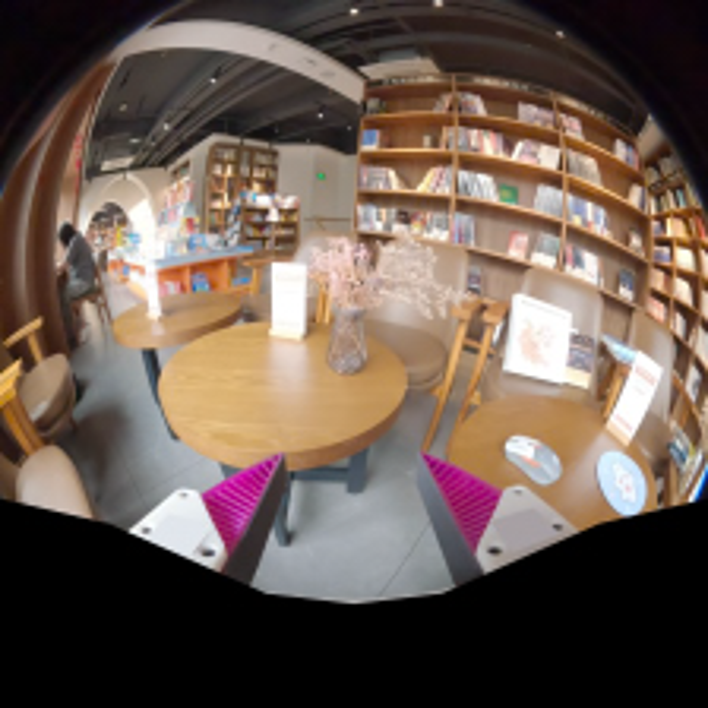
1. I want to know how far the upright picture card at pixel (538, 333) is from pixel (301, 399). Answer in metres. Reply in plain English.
It's about 0.887 m.
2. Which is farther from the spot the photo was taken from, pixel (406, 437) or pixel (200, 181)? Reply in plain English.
Pixel (200, 181) is further.
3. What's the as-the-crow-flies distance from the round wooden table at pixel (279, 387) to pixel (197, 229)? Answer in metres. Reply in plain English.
Roughly 2.765 m.
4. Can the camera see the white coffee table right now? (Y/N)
N
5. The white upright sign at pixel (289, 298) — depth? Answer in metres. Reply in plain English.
Depth: 0.759 m.
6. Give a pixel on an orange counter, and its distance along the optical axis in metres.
(175, 279), 2.172 m
